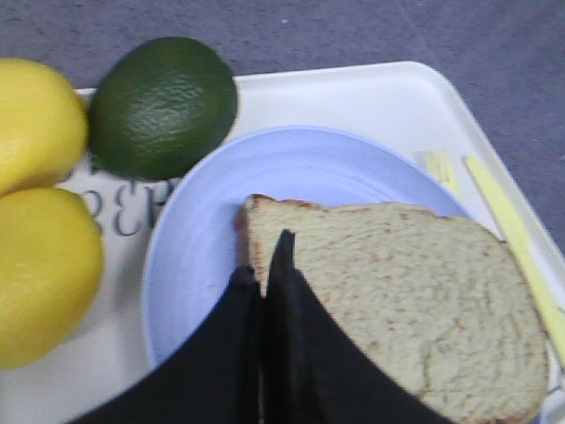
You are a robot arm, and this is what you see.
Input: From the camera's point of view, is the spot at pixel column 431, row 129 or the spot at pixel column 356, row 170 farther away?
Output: the spot at pixel column 431, row 129
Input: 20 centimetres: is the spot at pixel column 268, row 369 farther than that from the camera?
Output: nope
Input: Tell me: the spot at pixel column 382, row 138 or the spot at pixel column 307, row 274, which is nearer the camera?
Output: the spot at pixel column 307, row 274
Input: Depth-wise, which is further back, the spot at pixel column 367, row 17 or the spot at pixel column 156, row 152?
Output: the spot at pixel column 367, row 17
